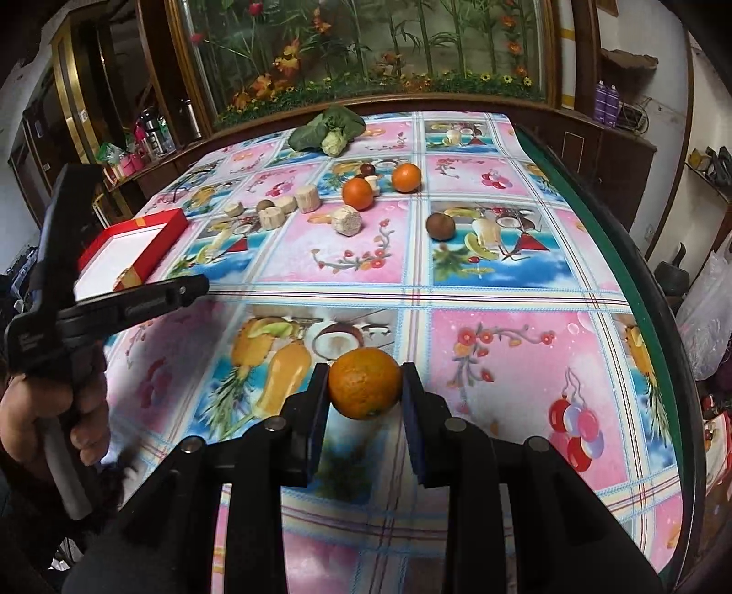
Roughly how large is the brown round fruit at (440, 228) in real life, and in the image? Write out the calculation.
Actual size ≈ 2.4 cm
Edges: (440, 212), (440, 241)
Apparent size = 241 - 212 = 29 px
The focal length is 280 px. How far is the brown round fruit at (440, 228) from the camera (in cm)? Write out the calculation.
Depth = focal length × actual size / apparent size = 280 × 2.4 / 29 = 23.2 cm
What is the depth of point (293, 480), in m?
0.060
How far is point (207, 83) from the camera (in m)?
1.002
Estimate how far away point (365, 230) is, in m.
0.257
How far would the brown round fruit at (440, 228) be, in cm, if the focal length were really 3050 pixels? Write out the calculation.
Depth = focal length × actual size / apparent size = 3050 × 2.4 / 29 = 252.4 cm
